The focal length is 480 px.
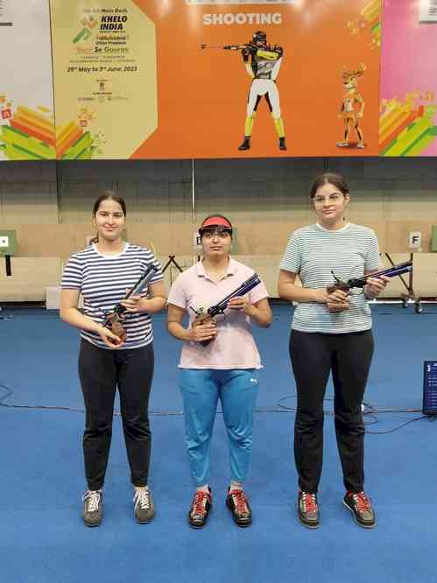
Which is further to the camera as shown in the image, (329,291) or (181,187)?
(181,187)

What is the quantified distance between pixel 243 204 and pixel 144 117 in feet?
7.54

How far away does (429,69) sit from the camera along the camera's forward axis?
285 inches

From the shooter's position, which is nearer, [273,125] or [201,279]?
[201,279]

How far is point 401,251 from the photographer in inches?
331

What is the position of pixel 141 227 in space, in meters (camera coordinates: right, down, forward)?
(-1.34, -1.12, 8.37)

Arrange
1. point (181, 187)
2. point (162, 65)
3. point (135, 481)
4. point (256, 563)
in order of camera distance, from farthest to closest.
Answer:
1. point (181, 187)
2. point (162, 65)
3. point (135, 481)
4. point (256, 563)

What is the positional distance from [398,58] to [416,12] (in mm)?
669

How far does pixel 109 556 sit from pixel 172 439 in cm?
117

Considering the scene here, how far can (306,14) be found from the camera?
7035mm

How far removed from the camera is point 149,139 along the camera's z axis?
7.32 meters

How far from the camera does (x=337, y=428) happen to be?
7.57 feet

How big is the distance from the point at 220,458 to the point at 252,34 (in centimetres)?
636

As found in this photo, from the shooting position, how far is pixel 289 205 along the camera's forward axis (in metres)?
8.58

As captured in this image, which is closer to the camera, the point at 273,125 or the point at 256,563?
the point at 256,563

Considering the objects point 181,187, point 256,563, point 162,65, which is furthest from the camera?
point 181,187

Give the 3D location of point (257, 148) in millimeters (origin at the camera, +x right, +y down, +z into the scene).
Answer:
(607, -2206, 7391)

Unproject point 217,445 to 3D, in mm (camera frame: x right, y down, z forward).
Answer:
(-6, 997, 3111)

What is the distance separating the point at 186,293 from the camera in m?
2.20

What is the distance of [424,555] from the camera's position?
2043 mm

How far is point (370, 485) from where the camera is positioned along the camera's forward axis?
8.52 ft

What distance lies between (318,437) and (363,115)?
20.6ft

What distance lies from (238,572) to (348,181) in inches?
301
